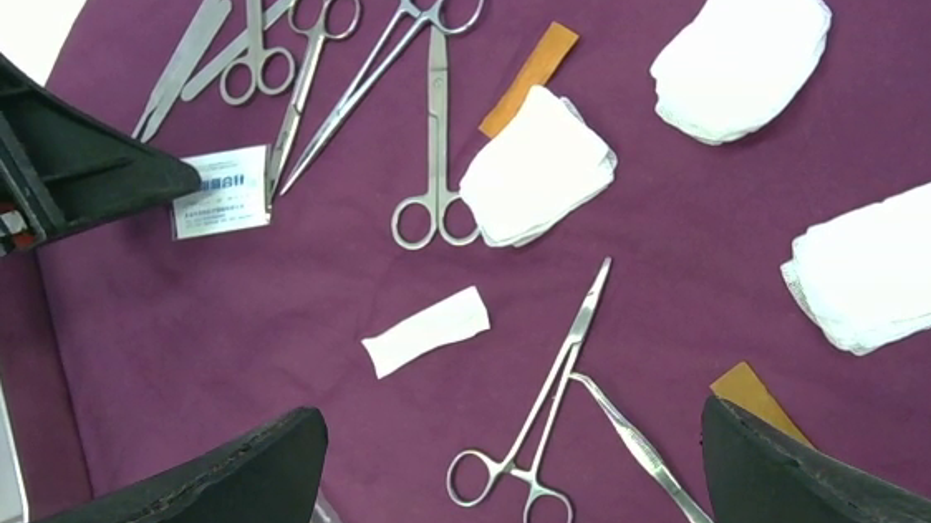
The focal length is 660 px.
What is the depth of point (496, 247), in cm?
32.8
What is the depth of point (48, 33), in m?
0.440
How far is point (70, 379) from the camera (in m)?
0.410
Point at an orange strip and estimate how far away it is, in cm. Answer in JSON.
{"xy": [530, 71], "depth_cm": 32.7}
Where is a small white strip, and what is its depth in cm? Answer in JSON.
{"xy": [428, 331], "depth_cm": 33.5}
